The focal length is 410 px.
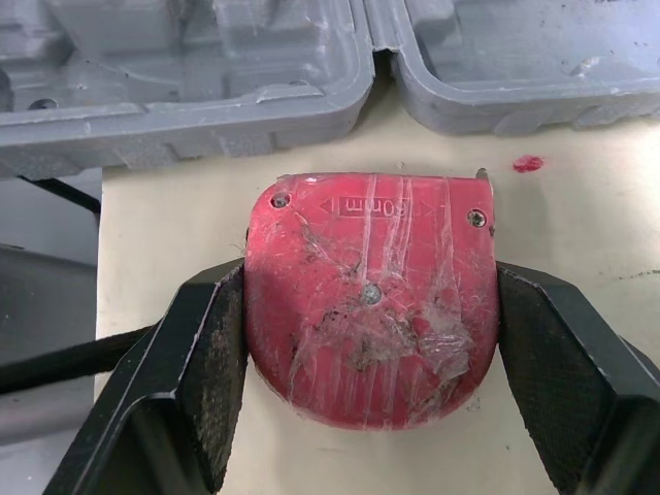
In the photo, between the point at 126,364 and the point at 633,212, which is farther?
the point at 633,212

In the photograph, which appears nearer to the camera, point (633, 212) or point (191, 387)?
point (191, 387)

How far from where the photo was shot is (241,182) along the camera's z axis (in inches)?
4.39

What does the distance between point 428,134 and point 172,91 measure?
7.2 centimetres

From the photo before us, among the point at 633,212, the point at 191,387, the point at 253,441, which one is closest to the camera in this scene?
the point at 191,387

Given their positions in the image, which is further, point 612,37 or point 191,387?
point 612,37

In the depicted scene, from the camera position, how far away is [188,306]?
74mm

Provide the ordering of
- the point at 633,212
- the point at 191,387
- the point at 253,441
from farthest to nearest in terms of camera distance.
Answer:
the point at 633,212 → the point at 253,441 → the point at 191,387

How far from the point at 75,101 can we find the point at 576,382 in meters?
0.132

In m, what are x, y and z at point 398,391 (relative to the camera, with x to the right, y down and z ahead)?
(0.013, 0.029, 0.082)

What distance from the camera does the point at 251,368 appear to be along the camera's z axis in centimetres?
9.5

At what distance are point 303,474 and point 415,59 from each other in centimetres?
10.3

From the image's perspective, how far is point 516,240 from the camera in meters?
0.108

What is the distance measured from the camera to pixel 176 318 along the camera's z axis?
0.231 feet

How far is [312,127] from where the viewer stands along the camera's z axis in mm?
101

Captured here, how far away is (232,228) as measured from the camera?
0.107 metres

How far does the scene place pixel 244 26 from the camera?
114 mm

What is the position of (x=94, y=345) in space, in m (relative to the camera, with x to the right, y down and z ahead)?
(-0.053, 0.022, 0.091)

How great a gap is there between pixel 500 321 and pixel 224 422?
0.206ft

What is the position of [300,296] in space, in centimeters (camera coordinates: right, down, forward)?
(-0.7, 1.0, 8.7)

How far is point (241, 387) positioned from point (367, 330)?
3.1 centimetres

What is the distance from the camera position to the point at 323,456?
0.295 ft

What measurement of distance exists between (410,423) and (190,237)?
2.74 inches
